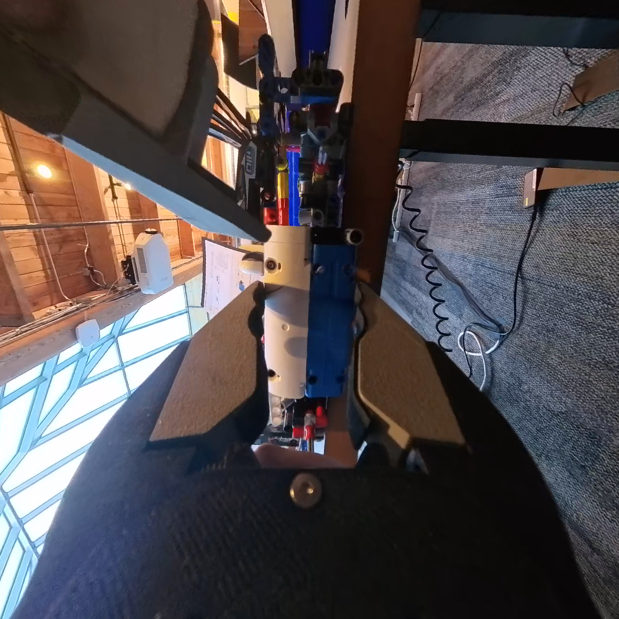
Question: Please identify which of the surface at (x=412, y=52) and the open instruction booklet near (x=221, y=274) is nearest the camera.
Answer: the surface at (x=412, y=52)

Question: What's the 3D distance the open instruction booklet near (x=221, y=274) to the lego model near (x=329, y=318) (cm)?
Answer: 87.2 centimetres

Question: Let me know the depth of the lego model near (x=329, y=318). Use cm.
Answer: 14.0 centimetres

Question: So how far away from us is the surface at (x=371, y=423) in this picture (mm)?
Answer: 69 millimetres

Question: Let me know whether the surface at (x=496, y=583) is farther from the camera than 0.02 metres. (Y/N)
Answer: Y

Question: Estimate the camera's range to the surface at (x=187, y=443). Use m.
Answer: 0.062 metres

